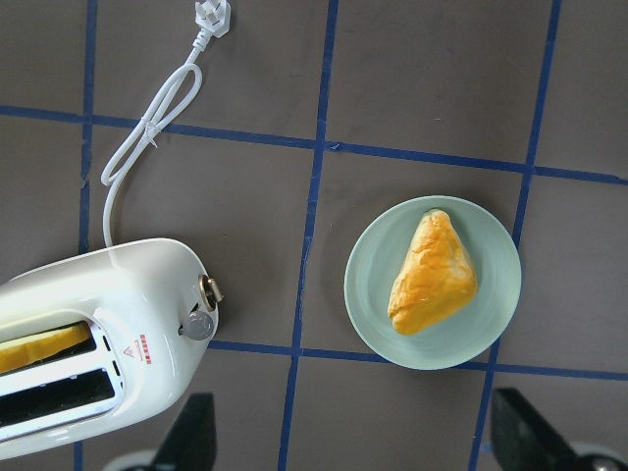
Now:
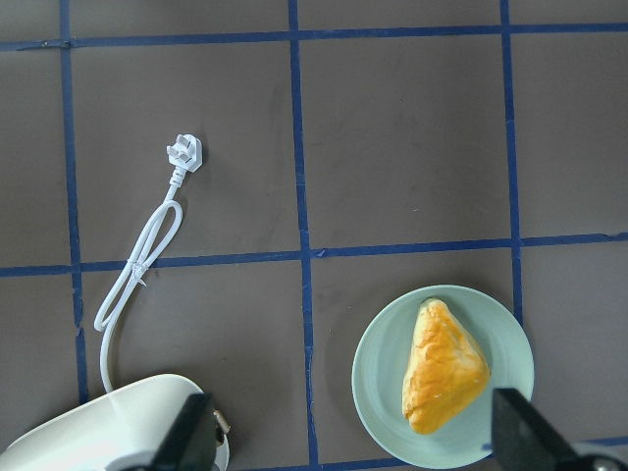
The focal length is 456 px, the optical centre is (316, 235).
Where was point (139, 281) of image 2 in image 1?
[151, 141]
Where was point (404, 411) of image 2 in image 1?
[390, 311]
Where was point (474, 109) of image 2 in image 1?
[517, 23]
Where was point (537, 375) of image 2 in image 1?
[521, 299]
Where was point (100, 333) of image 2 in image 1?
[106, 187]
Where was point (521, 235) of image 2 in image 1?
[535, 163]
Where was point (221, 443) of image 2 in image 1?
[212, 309]
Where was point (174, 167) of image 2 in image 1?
[199, 28]
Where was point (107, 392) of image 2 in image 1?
[107, 246]
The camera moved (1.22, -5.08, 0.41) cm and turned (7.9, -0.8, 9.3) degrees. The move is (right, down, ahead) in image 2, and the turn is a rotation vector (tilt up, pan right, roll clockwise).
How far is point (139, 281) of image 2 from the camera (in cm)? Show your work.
In image 1: (151, 141)
Lens distortion: small
With the camera's turn undone = (151, 141) rotated by (-7.9, 0.8, -9.3) degrees = (153, 232)
Parallax in y = 232 - 281 = -49 px
Pixels from centre = 232 - 235 = -3 px
Depth = (focal length · move down - pixels from centre · move ahead) / parallax = (456 · (-5.08) - (-3) · 0.41) / (-49) = (-2316.48 - (-1.23)) / (-49) = -2315.25 / (-49) = 47.2 cm
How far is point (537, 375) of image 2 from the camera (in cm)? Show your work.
In image 1: (521, 299)
Lens distortion: small
With the camera's turn undone = (521, 299) rotated by (-7.9, 0.8, -9.3) degrees = (547, 329)
Parallax in y = 329 - 375 = -46 px
Pixels from centre = 329 - 235 = 94 px
Depth = (focal length · move down - pixels from centre · move ahead) / parallax = (456 · (-5.08) - 94 · 0.41) / (-46) = (-2316.48 - 38.54) / (-46) = -2355.02 / (-46) = 51.2 cm
